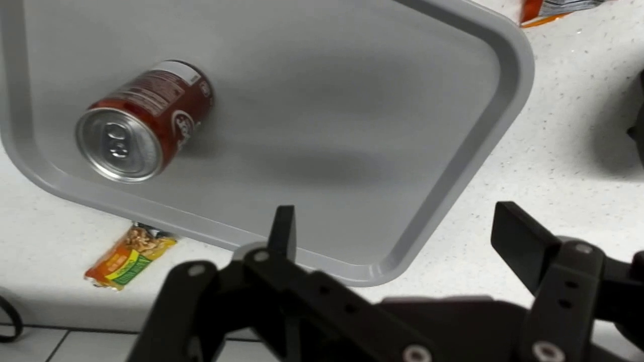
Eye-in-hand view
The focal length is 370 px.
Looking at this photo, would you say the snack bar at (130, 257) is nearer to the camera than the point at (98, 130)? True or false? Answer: false
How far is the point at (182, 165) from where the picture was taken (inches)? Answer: 14.2 in.
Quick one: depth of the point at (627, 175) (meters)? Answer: 0.340 m from the camera.
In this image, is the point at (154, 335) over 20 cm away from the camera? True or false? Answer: false
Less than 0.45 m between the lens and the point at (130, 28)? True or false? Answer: true
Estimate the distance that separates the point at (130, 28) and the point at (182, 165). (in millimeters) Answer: roughly 127 mm
